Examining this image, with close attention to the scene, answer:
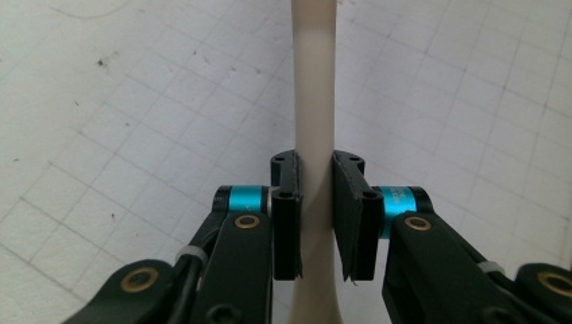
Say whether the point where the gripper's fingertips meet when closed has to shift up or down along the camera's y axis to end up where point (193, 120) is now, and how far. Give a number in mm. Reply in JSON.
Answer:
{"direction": "up", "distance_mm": 29}

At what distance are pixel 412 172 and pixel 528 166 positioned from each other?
0.207 feet

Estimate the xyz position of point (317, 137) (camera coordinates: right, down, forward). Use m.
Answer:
(0.009, -0.007, 0.087)

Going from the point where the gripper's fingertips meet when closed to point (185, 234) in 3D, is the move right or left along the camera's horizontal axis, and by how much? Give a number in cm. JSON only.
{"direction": "left", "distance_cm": 5.6}

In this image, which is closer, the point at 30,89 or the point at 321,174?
the point at 321,174

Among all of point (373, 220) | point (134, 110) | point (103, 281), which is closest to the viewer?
point (373, 220)

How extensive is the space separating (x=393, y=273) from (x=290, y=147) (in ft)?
0.299

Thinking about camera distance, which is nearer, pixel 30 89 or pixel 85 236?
pixel 85 236

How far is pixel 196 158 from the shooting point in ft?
0.487

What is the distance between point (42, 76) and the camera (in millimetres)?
161

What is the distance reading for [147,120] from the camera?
0.506ft

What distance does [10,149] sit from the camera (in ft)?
0.481

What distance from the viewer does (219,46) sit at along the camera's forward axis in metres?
0.171

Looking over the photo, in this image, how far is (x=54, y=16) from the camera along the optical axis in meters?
0.174

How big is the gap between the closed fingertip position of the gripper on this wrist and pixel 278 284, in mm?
48

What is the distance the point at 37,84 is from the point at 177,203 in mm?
106

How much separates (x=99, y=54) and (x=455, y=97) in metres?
0.205

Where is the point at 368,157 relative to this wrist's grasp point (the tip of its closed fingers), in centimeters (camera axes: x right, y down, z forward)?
(3.3, -1.0, 3.8)

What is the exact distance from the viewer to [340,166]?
0.292ft

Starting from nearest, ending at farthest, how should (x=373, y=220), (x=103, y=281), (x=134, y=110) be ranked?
(x=373, y=220) → (x=103, y=281) → (x=134, y=110)

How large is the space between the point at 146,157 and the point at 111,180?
0.020 m

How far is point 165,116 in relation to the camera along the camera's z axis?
0.155 metres

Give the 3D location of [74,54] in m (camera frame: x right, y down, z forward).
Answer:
(-0.121, -0.061, 0.166)

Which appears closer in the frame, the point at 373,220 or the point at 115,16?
the point at 373,220

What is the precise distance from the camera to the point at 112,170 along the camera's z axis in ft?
0.475

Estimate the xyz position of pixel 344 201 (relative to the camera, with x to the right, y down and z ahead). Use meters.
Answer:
(0.017, 0.011, 0.084)

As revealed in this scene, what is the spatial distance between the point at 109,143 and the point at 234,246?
12.2cm
